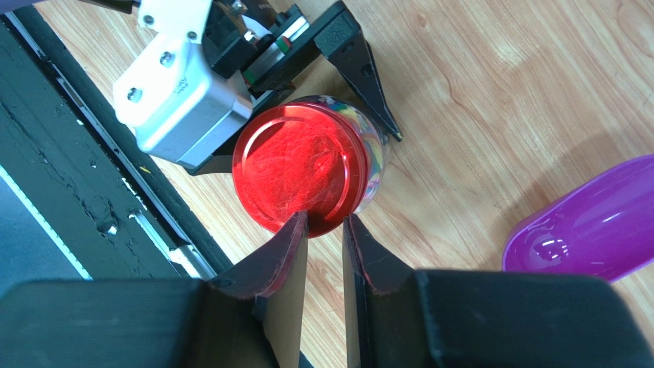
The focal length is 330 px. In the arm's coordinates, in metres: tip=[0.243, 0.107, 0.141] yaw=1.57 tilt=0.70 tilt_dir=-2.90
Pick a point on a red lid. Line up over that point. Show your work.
Red lid: pixel (296, 173)
Spot straight below the gripper: (321, 220)
Error right in the picture ≈ -0.010 m
Error up in the picture ≈ 0.022 m
Picture right, in the arm's axes = (cos(yaw), sin(yaw)) = (cos(1.57), sin(1.57)) = (0.001, 1.000)
Picture up, in the arm's axes = (-sin(yaw), cos(yaw)) = (-1.000, 0.001)
Move = error right × picture right + error up × picture up = -0.010 × (0.001, 1.000) + 0.022 × (-1.000, 0.001) = (-0.022, -0.010) m
Goal = tip + move = (0.243, 0.107) + (-0.022, -0.010) = (0.221, 0.097) m
Length of the move = √((-0.022)² + (-0.010)²) = 0.024 m
Lined up before the move (within 0.02 m)? 0.024 ≥ 0.02, so no
